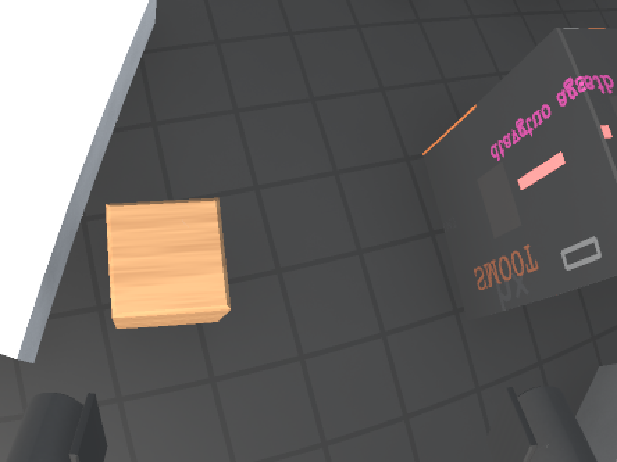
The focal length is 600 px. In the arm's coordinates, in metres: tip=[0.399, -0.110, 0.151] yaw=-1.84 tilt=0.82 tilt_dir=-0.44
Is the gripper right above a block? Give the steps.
Block: at (167, 262)
Spot straight below the gripper: (233, 411)
Offset right in the image ≈ -0.025 m
Offset up in the image ≈ 0.045 m
Image right, in the arm's axes = (cos(yaw), sin(yaw)) = (cos(-1.84), sin(-1.84)) = (-0.266, -0.964)
Image up, in the arm's axes = (-sin(yaw), cos(yaw)) = (0.964, -0.266)
Move = offset right × image right + offset up × image up = -0.025 × (-0.266, -0.964) + 0.045 × (0.964, -0.266) = (0.050, 0.012) m
Goal = tip + move = (0.399, -0.110) + (0.050, 0.012) = (0.449, -0.098) m
Distance to move = √(0.050² + 0.012²) = 0.051 m
Lined up (within 0.02 m)? 0.051 ≥ 0.02, so no
